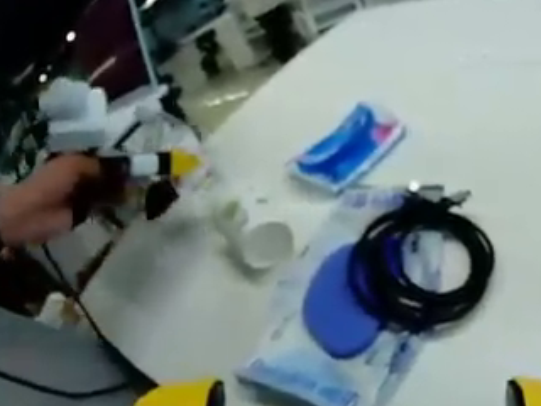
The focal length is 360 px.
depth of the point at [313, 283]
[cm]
Maybe 29.0 cm.
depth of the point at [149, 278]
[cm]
Maybe 45.1 cm.
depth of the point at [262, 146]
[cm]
Maybe 56.4 cm.
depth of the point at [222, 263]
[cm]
Maybe 39.2 cm.
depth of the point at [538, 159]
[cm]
Maybe 27.0 cm.
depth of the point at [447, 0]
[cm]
Maybe 81.9 cm.
